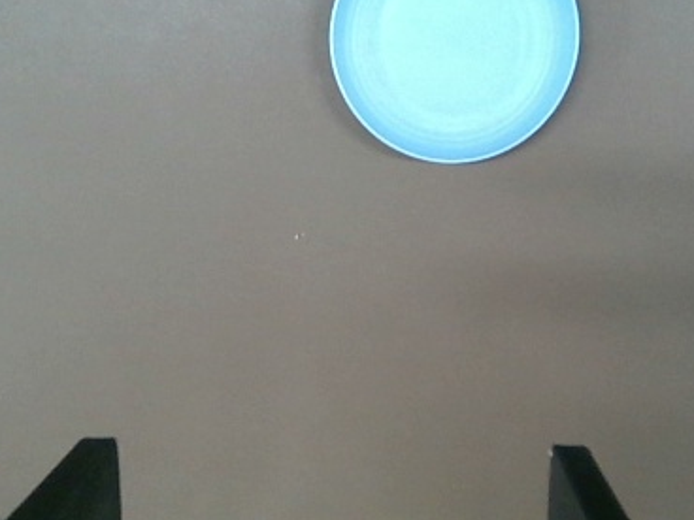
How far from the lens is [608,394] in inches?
26.10

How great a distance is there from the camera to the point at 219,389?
693mm

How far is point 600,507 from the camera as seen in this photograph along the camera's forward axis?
4.93 inches

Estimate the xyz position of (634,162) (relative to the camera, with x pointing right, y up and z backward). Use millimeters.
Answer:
(245, 83, -607)

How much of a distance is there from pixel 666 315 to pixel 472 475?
232mm

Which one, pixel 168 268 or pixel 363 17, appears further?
pixel 168 268

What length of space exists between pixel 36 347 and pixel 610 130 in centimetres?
55.2

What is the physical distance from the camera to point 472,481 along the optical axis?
0.70m

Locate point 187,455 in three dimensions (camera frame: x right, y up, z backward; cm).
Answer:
(-15.0, -18.4, -71.4)

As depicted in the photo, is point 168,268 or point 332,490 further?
point 332,490

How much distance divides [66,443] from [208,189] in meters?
0.29

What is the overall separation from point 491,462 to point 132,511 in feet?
1.15

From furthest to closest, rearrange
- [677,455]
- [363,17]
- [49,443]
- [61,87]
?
[49,443] > [677,455] > [61,87] > [363,17]

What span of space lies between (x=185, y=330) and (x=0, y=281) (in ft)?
0.57

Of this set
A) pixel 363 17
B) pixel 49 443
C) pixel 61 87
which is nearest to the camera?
pixel 363 17

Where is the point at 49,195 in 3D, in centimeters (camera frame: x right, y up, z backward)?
(-26.3, 5.8, -65.7)

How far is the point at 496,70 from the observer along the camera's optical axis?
23.13 inches

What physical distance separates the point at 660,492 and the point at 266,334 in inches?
15.61

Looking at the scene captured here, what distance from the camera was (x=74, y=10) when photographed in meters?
0.61

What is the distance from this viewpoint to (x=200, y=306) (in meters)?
0.67

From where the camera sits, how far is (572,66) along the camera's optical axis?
568 millimetres

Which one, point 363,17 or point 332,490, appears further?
point 332,490

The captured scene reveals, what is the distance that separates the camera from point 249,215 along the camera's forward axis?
64.7 cm
